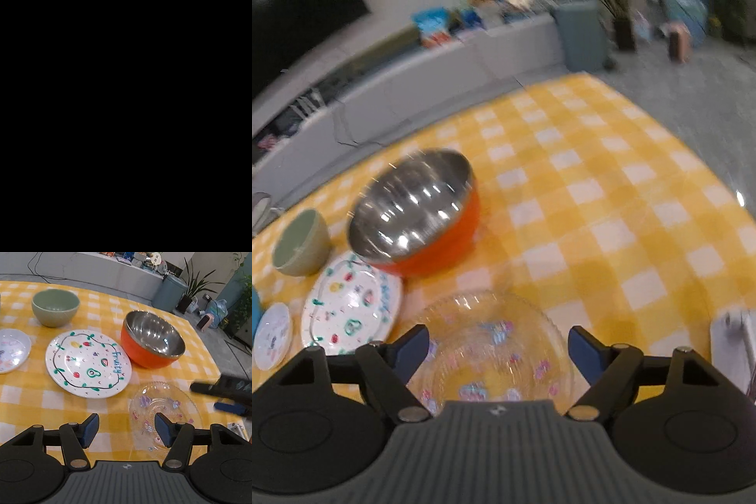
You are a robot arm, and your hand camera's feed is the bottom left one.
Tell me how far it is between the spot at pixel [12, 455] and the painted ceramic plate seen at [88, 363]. 8.3 inches.
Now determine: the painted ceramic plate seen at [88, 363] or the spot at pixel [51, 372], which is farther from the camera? The painted ceramic plate seen at [88, 363].
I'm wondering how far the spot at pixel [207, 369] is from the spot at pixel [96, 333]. 12.6 inches.
